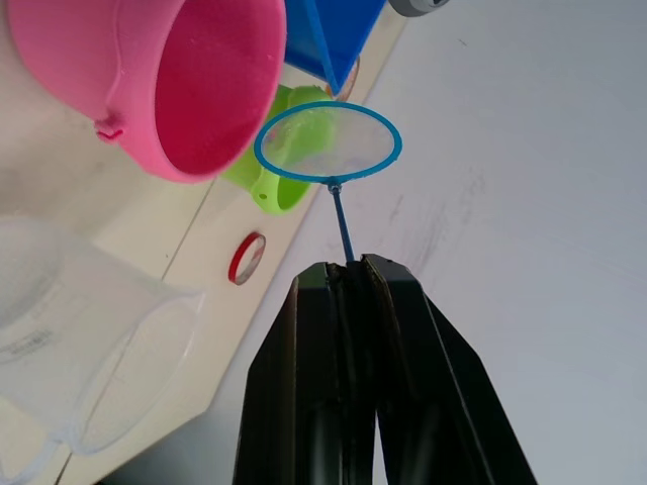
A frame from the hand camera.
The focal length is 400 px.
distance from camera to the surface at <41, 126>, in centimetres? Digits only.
22
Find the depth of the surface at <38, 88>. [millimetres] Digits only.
203
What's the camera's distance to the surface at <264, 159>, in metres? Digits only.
0.20
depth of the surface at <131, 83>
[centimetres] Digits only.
15
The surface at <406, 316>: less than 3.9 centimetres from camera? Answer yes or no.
no
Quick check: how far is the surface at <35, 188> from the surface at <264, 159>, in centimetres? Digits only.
14
